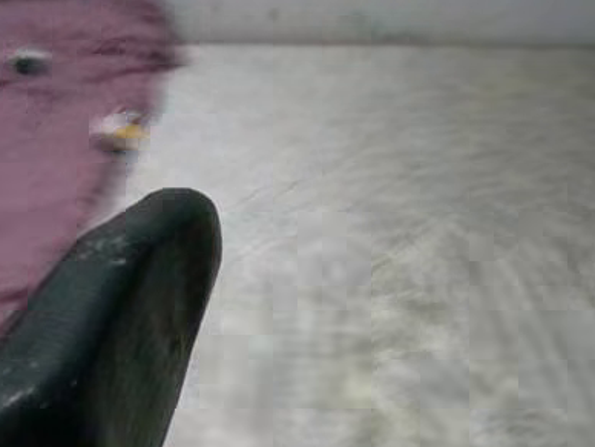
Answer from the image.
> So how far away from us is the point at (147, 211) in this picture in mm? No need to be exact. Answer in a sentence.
It's 89 mm away.
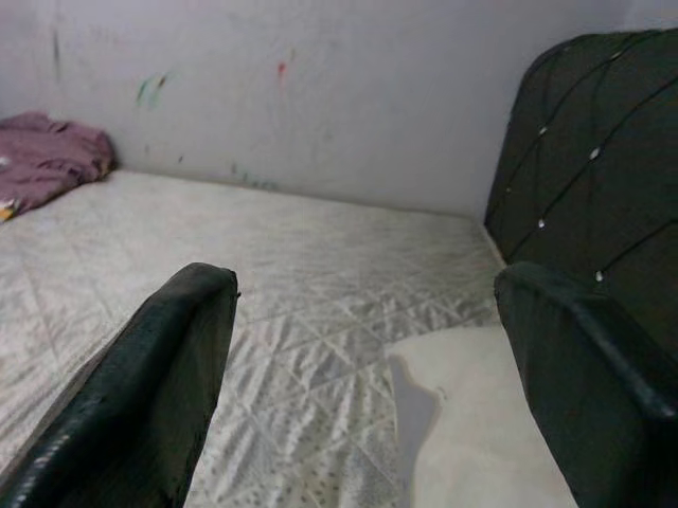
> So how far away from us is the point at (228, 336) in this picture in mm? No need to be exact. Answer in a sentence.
It's 99 mm away.
